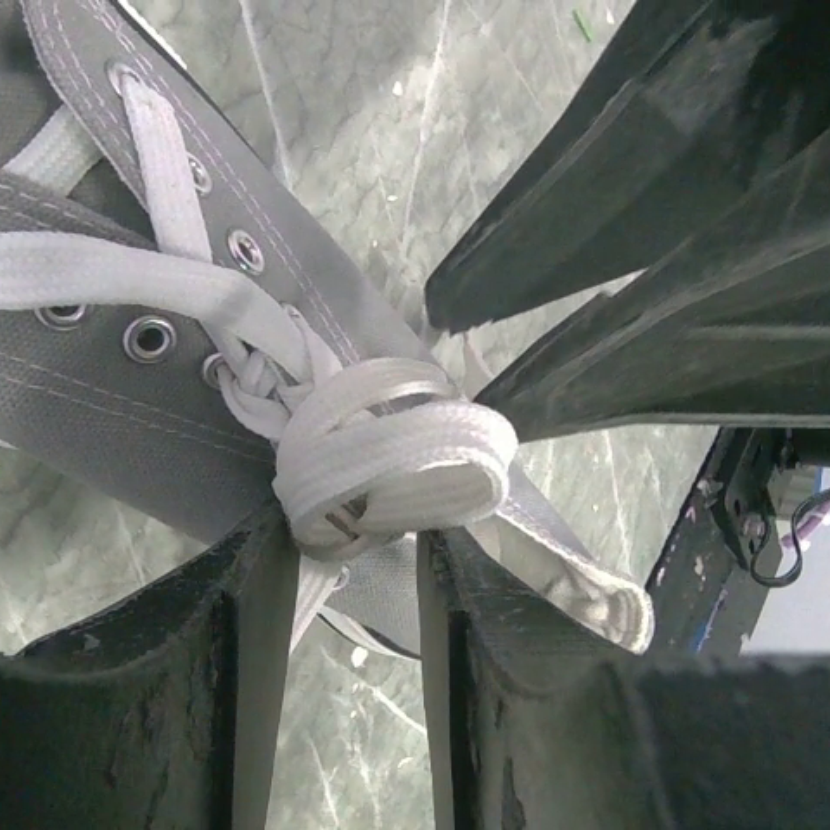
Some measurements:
[request] how much to nudge the hand left or right for the shoe at pixel column 25, row 267
Report lengths in mm. Reply in plain English.
[reply] Probably 45 mm to the left.
[request] I want to know how far the shoe at pixel column 25, row 267 is from the camera. Report lengths in mm. Reply in plain English.
[reply] The depth is 104 mm.
